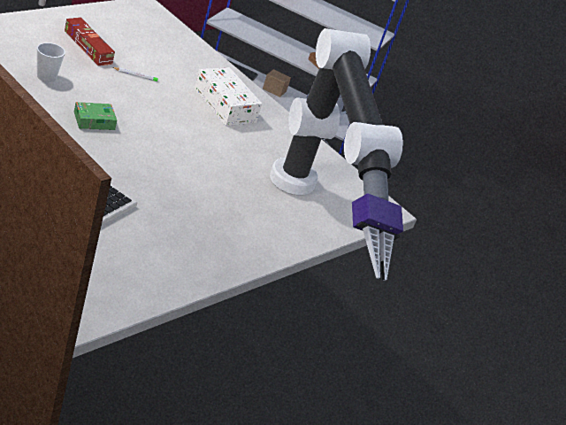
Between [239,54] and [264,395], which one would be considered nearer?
[264,395]

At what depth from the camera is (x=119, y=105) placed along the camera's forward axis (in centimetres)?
251.0

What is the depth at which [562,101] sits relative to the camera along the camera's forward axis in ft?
16.04

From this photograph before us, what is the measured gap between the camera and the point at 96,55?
103.21 inches

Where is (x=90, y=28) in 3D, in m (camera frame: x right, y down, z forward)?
(-0.508, -0.485, 2.693)

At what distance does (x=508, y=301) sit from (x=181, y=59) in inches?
57.26

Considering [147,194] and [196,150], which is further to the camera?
[196,150]

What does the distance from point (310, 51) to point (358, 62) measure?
5.138 ft

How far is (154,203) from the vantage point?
2238 mm

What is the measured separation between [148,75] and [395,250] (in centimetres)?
126.4

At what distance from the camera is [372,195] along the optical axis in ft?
6.54

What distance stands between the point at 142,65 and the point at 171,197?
22.09 inches

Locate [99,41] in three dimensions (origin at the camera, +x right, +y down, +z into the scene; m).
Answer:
(-0.478, -0.446, 2.654)

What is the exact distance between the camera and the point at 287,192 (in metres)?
2.41

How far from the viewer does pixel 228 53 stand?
4.34 metres

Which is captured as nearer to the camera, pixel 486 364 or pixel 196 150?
pixel 196 150

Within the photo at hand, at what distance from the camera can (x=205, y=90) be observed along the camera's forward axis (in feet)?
8.62
